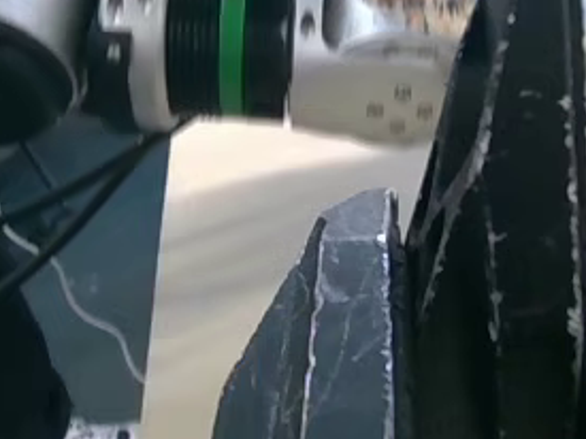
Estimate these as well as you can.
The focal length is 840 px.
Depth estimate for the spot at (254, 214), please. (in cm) Close to 34.9 cm.
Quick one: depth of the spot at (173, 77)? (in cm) About 26.3 cm from the camera.
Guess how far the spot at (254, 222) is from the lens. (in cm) Looks like 34.5 cm.
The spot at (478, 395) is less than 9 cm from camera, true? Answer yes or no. yes
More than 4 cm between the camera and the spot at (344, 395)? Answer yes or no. yes
